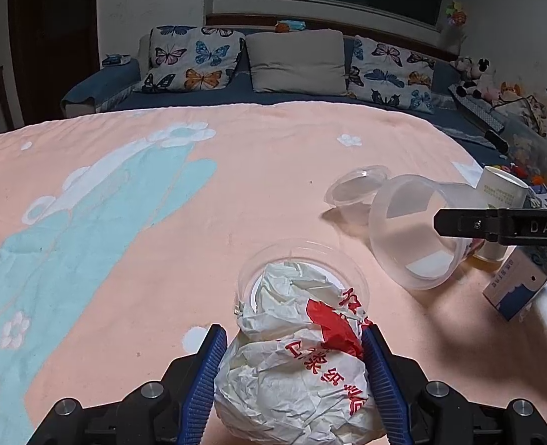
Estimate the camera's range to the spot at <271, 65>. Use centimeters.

173.0 centimeters

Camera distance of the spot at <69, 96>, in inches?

46.4 inches

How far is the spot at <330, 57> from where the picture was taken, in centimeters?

174.2 centimeters

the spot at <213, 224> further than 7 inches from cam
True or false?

true

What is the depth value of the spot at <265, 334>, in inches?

3.8 inches

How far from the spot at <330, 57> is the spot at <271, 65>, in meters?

0.384 meters

